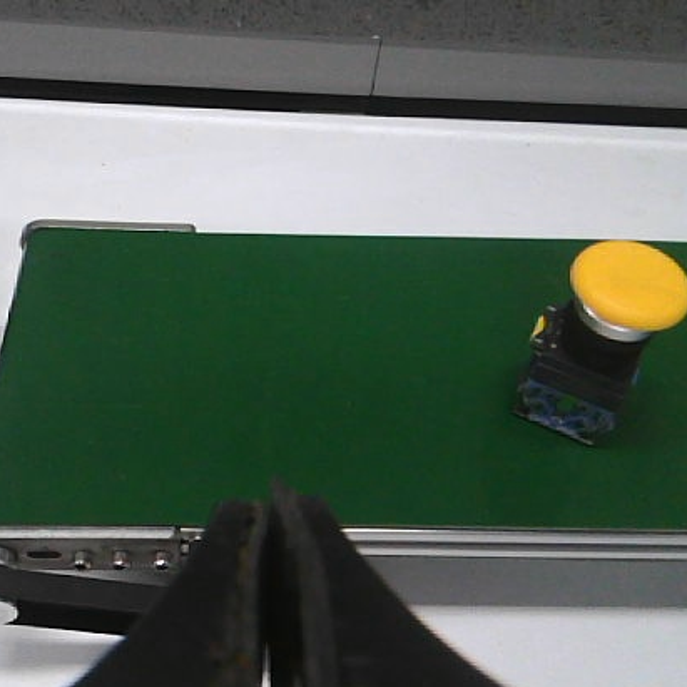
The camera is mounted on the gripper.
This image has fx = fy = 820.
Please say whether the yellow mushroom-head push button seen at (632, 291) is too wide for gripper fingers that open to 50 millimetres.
No.

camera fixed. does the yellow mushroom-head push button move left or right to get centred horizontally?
Left.

